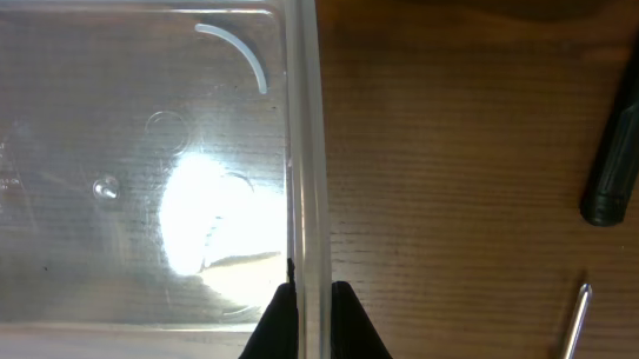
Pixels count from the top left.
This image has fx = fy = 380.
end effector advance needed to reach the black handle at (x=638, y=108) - 3.3in
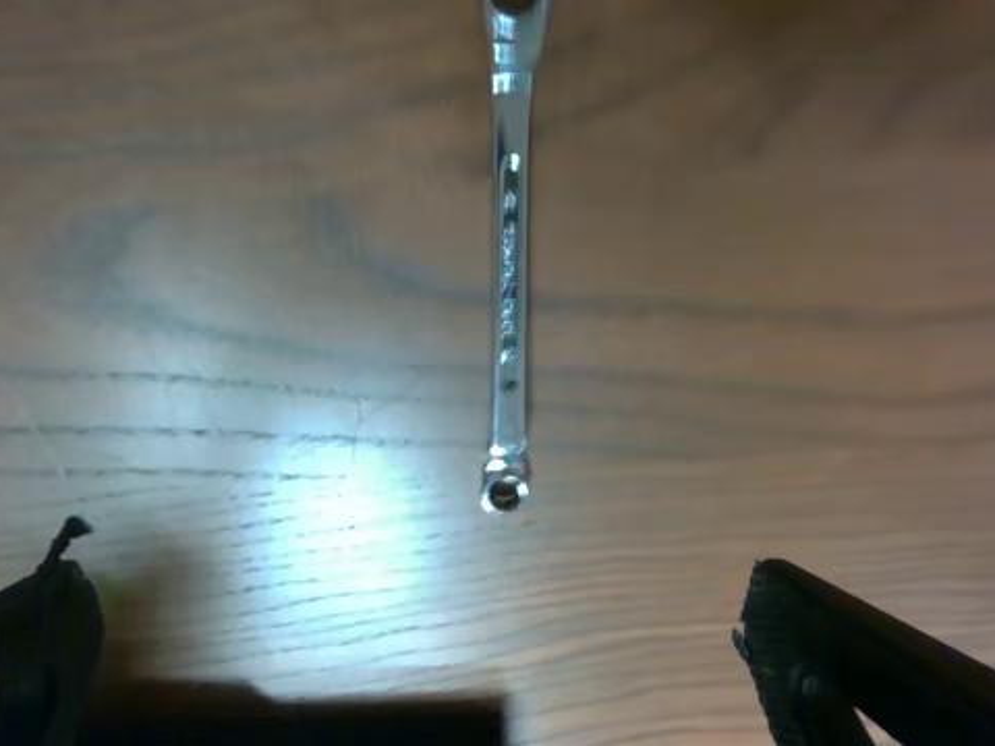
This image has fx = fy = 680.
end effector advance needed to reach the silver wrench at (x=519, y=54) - 5.0in
